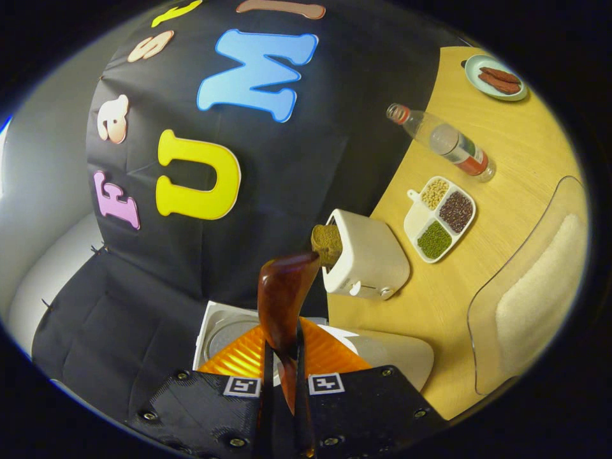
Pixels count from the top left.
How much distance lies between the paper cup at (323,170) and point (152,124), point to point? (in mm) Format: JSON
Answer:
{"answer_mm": null}
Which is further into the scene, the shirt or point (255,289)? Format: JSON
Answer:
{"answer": null}
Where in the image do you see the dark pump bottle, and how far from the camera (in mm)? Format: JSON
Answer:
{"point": null, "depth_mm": null}
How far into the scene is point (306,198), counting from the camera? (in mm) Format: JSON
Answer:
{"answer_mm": 608}
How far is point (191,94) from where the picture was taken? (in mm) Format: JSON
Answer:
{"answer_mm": 406}
